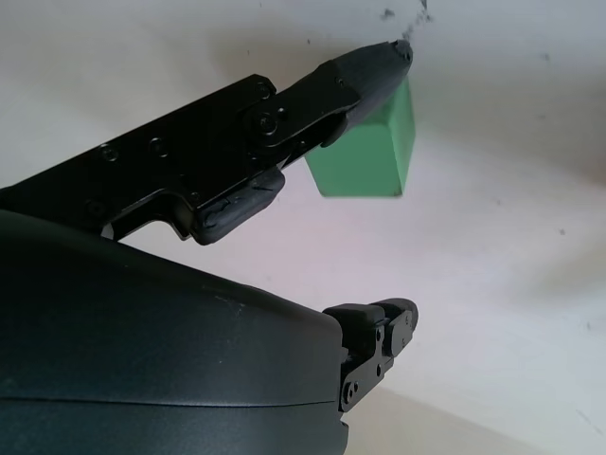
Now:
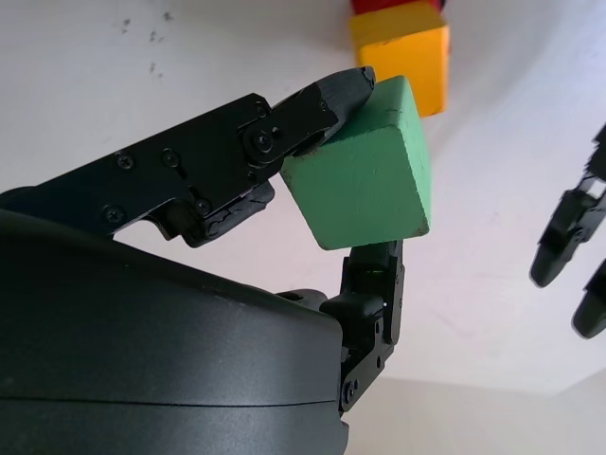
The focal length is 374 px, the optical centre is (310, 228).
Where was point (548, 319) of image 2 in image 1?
out of view
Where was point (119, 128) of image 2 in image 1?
[291, 195]
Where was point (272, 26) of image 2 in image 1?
[511, 144]
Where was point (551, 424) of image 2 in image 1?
out of view
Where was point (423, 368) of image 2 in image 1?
[534, 435]
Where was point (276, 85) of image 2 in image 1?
[487, 197]
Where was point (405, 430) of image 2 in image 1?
out of view
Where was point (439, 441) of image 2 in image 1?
out of view
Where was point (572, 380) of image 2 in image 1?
out of view
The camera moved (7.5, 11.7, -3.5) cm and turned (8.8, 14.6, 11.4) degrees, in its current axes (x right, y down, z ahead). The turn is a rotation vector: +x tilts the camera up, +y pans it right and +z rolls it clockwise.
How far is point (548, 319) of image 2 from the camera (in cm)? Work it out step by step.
Match in image 1: out of view, so can't triangulate
Depth by eye ≈ 54.8 cm
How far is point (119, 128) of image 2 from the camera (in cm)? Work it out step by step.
Match in image 1: (291, 195)
Lens distortion: small
With the camera's turn undone = (291, 195) rotated by (-8.8, -14.6, -11.4) degrees = (192, 267)
Shift in y = 267 − 128 = 139 px
Pixels from centre = 267 − 228 = 39 px
Depth = (focal length × move down − pixels from centre × move ahead) / shift = (374 × 11.7 − 39 × (-3.5)) / 139 = (4375.8 − (-136.5)) / 139 = 4512.3 / 139 = 32.5 cm
